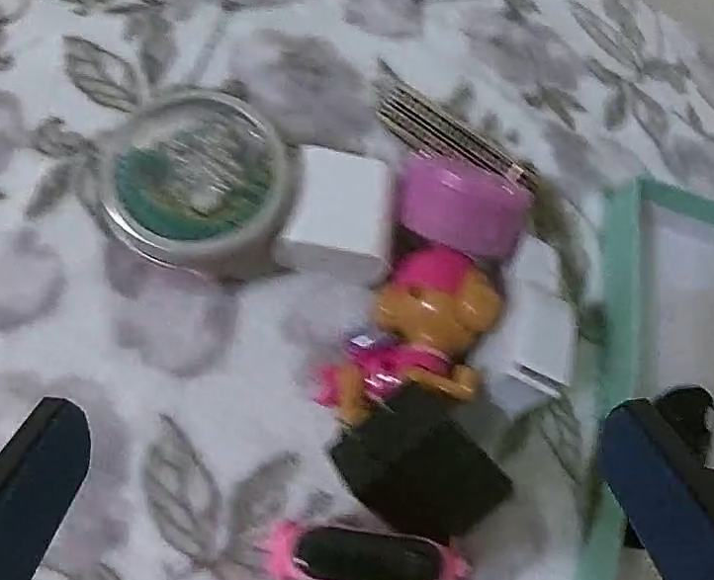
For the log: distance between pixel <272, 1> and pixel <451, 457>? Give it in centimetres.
~23.4 centimetres
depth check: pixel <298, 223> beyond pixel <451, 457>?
yes
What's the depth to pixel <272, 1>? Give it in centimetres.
~28.2 centimetres
